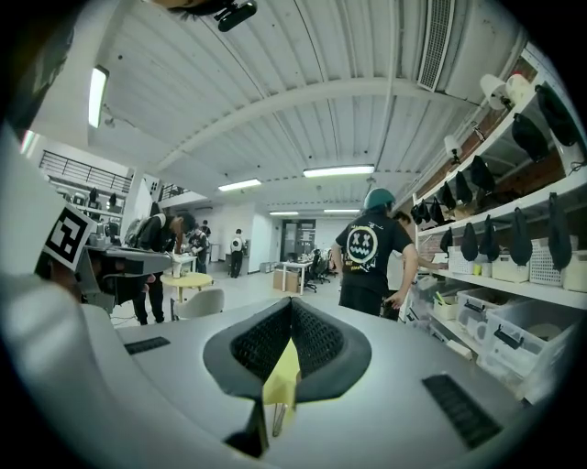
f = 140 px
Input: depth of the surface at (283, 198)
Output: Roughly 4.67 m
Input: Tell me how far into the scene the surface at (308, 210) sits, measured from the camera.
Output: Roughly 5.02 m
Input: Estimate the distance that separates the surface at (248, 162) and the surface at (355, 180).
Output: Roughly 2.47 m
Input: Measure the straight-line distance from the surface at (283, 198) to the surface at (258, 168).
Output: Roughly 1.90 m
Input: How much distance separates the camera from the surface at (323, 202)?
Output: Roughly 4.82 m
